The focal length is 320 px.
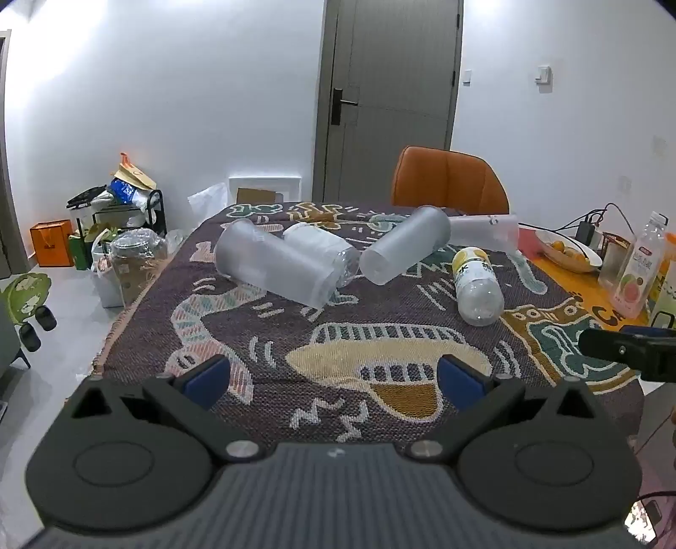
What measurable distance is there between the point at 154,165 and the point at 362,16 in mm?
1573

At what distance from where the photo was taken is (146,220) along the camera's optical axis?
1.61 meters

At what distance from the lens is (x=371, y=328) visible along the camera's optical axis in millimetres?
357

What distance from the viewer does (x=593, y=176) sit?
77.1 centimetres

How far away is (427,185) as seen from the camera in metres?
0.98

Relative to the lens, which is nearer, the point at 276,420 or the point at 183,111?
the point at 276,420

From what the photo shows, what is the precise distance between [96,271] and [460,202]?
5.635ft

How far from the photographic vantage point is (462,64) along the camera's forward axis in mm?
1509

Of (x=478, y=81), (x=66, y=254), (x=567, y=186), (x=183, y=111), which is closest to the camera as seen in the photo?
(x=567, y=186)

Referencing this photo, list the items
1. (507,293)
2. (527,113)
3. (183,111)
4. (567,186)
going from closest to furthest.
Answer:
(507,293) → (567,186) → (527,113) → (183,111)

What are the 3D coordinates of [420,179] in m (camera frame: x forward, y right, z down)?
(0.965, 0.278, -0.336)

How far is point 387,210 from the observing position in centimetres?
75.5

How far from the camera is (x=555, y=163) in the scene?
3.137 ft

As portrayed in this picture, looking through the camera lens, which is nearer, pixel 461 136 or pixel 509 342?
pixel 509 342

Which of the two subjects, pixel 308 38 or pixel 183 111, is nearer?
pixel 308 38

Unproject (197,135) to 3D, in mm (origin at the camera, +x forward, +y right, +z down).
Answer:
(1611, -821, -882)

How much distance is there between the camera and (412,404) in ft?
0.87

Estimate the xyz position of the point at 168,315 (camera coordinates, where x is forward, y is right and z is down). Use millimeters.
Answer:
(341, -201, 40)

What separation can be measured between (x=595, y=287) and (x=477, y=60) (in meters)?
1.55

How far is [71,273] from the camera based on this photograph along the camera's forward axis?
1663 millimetres

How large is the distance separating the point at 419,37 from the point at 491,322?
1918 mm

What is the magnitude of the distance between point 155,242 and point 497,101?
1.81 meters

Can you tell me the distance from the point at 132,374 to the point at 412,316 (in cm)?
32.7
